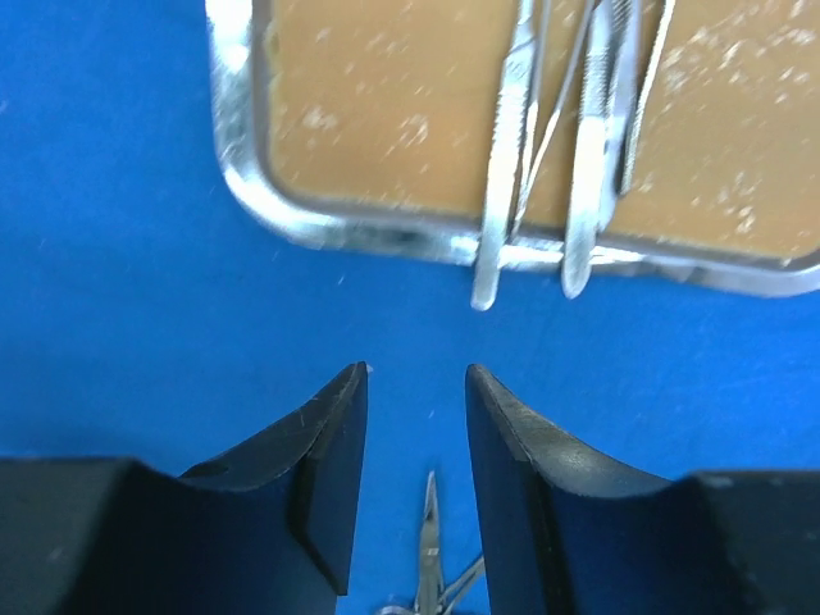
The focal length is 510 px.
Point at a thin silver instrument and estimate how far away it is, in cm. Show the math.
Position in the image: (591, 144)
Endpoints: (575, 147), (605, 151)
Apparent size = √((605 - 575)² + (151 - 147)²) = 30 px
True size ≈ 1.1 cm
Depth = focal length × true size / apparent size = 510 × 1.1 / 30 = 18.7 cm
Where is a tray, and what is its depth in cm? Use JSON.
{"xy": [314, 223], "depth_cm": 19.4}
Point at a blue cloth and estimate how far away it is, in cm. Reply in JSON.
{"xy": [167, 327], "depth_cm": 22.3}
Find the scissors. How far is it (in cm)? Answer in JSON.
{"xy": [449, 595], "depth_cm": 29.7}
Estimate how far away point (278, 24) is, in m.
0.17
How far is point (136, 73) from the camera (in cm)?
17.9
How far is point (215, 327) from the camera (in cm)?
22.3
